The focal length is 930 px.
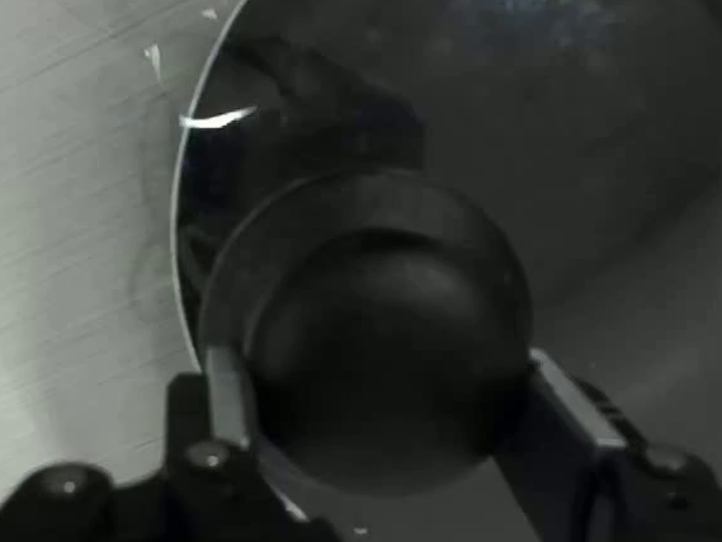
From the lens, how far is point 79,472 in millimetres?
113

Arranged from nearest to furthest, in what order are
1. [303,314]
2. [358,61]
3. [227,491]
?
1. [227,491]
2. [303,314]
3. [358,61]

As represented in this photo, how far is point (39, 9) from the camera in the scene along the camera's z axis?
35.8 centimetres

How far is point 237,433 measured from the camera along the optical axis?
133 mm

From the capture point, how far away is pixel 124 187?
375 millimetres

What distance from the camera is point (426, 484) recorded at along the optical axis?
0.520 ft

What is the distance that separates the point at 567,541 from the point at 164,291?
0.881ft

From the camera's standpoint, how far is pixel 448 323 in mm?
152

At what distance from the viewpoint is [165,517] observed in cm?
11.7

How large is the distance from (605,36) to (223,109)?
0.08m

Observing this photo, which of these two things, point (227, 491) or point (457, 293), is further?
point (457, 293)

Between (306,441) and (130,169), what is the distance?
0.808 ft

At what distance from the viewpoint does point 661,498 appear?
12.5cm

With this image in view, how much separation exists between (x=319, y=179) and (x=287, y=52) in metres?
0.05

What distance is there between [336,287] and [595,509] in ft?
0.16

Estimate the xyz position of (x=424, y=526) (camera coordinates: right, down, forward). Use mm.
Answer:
(14, 59, 220)

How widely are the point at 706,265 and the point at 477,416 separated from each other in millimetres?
92

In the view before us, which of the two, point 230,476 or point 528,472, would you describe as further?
point 528,472

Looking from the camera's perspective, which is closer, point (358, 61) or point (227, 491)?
point (227, 491)

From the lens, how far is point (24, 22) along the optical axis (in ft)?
1.18

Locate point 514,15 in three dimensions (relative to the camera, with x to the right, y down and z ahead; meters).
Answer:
(0.032, -0.055, 0.211)

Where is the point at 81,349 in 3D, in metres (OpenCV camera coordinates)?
(-0.121, 0.034, 0.390)

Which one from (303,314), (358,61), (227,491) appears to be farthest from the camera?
(358,61)
